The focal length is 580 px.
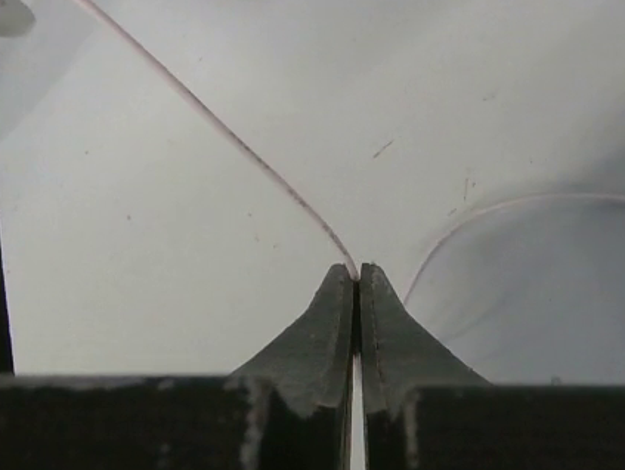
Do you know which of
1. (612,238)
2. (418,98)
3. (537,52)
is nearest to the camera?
(612,238)

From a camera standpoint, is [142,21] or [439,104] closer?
[439,104]

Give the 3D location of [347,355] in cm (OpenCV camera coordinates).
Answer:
(0.6, 1.9, 9.1)

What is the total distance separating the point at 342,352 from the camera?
91 mm

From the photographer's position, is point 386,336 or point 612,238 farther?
point 612,238

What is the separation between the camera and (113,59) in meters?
0.345

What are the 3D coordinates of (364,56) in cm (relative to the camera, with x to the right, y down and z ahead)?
(2.2, -7.5, 23.8)

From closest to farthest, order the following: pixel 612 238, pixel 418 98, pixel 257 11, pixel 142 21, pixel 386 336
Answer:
pixel 386 336 → pixel 612 238 → pixel 418 98 → pixel 257 11 → pixel 142 21

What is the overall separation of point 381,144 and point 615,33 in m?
0.090

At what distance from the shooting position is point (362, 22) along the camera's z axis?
24.3 centimetres

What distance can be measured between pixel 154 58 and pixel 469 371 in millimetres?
288

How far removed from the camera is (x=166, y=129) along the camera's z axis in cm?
30.1

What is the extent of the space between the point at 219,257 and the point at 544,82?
151mm

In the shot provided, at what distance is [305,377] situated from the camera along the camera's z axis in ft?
0.261

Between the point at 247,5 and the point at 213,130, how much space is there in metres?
0.067

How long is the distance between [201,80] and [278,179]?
0.083 meters

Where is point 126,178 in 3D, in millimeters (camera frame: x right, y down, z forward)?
(-96, -30, 310)

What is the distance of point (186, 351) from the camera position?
0.837 feet

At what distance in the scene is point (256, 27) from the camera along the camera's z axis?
281mm

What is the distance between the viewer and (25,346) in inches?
12.75

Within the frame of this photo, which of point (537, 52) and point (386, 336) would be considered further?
point (537, 52)

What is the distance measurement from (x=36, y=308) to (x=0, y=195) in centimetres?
9.5

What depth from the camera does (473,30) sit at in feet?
0.693
